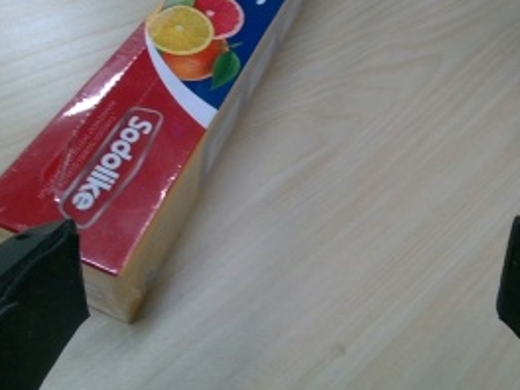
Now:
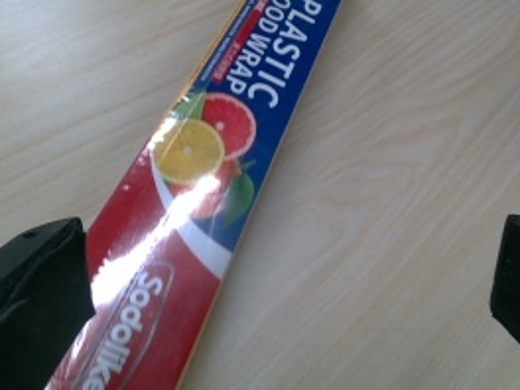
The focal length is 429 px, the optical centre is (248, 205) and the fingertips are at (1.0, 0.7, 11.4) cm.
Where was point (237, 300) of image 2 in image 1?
[223, 188]
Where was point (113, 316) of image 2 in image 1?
[104, 146]
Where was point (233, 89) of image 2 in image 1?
out of view
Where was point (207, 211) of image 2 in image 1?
[196, 76]
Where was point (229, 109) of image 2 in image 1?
[219, 1]
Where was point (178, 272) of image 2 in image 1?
[166, 119]
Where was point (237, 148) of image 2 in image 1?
[225, 31]
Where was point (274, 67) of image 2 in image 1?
out of view
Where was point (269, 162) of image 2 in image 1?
[255, 46]
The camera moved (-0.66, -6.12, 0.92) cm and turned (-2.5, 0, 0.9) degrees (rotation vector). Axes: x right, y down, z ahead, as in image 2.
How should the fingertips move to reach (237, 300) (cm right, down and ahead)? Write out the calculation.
In image 1: (223, 188)
Lens distortion: small
Without the rotation = (223, 188) rotated by (2.5, 0, -0.9) degrees = (223, 170)
Parallax in y = 170 - 300 = -130 px
Pixels from centre = 170 - 205 = -35 px
Depth = (focal length · move down - pixels from centre · move ahead) / parallax = (429 · (-6.12) - (-35) · 0.92) / (-130) = (-2625.48 - (-32.2)) / (-130) = -2593.28 / (-130) = 19.9 cm
Right of the camera = (x - centre x) · depth / focal length = (237 - 248) · 19.9 / 429 = -0.5 cm
Down from the camera = (y - centre y) · depth / focal length = (300 - 205) · 19.9 / 429 = 4.4 cm
From the fingertips = (right, down, depth) - fingertips = (-0.5, 4.4, 19.9) - (1.0, 0.7, 11.4) = (-1.5, 3.7, 8.5) cm
Would the fingertips close on that exact spot? no
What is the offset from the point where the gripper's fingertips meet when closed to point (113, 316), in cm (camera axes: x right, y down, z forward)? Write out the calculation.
In image 1: (104, 146)
Lens distortion: small
Without the rotation = (104, 146) rotated by (2.5, 0, -0.9) degrees = (102, 129)
Parallax in y = 129 - 316 = -187 px
Pixels from centre = 129 - 205 = -76 px
Depth = (focal length · move down - pixels from centre · move ahead) / parallax = (429 · (-6.12) - (-76) · 0.92) / (-187) = (-2625.48 - (-69.92)) / (-187) = -2555.56 / (-187) = 13.7 cm
Right of the camera = (x - centre x) · depth / focal length = (113 - 248) · 13.7 / 429 = -4.3 cm
Down from the camera = (y - centre y) · depth / focal length = (316 - 205) · 13.7 / 429 = 3.5 cm
From the fingertips = (right, down, depth) - fingertips = (-4.3, 3.5, 13.7) - (1.0, 0.7, 11.4) = (-5.3, 2.8, 2.3) cm
Would the fingertips close on that exact spot? no
